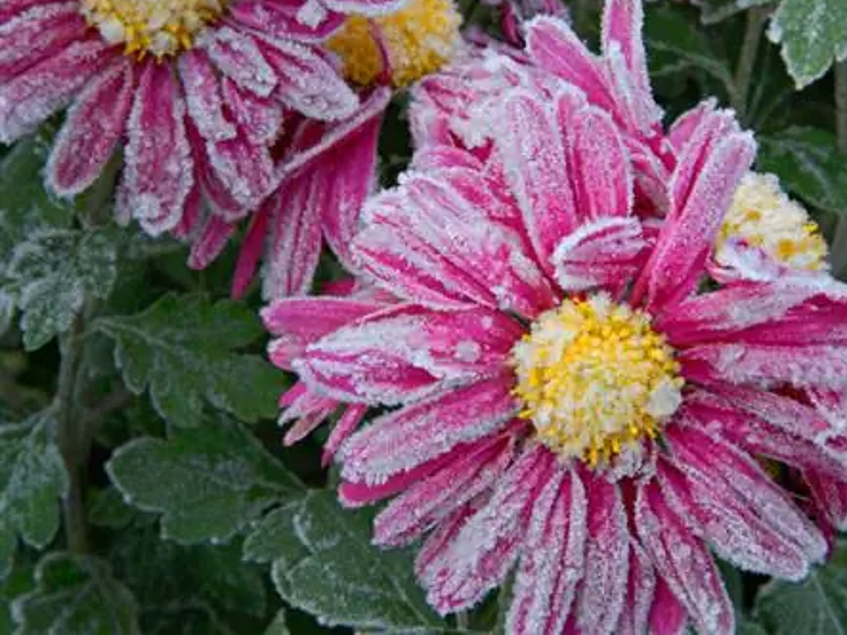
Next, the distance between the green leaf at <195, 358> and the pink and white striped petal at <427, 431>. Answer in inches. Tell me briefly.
3 inches
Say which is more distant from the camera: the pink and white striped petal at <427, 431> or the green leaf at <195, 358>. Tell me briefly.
It would be the green leaf.
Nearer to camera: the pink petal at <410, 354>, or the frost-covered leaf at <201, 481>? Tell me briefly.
The pink petal.
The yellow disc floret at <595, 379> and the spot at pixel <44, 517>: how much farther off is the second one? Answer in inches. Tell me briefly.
I'd say 3 inches.
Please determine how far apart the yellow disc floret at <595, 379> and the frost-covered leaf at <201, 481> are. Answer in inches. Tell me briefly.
About 4 inches.
